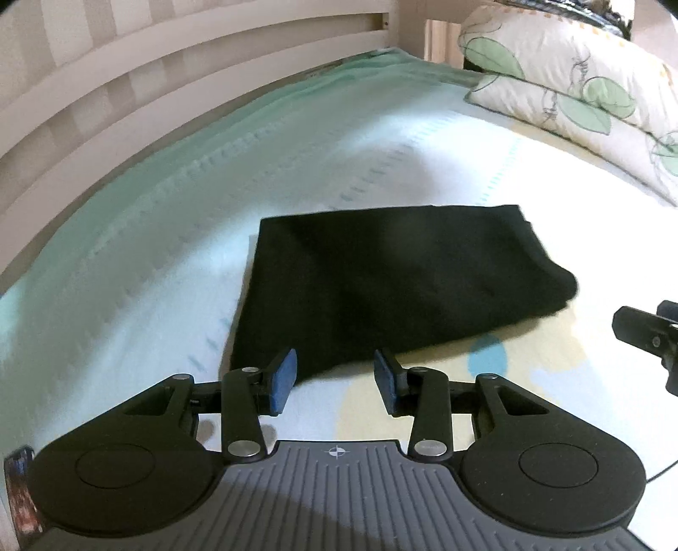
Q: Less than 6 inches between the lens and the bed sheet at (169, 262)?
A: no
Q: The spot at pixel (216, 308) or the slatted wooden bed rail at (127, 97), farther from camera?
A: It would be the slatted wooden bed rail at (127, 97).
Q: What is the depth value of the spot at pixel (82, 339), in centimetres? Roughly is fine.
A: Approximately 27 centimetres.
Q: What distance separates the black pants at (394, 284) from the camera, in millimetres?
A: I'd estimate 278 millimetres.
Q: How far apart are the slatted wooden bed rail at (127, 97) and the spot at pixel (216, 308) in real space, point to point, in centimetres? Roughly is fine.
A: My estimate is 43 centimetres.
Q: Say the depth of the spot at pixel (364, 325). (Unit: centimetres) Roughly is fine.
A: 26 centimetres from the camera.
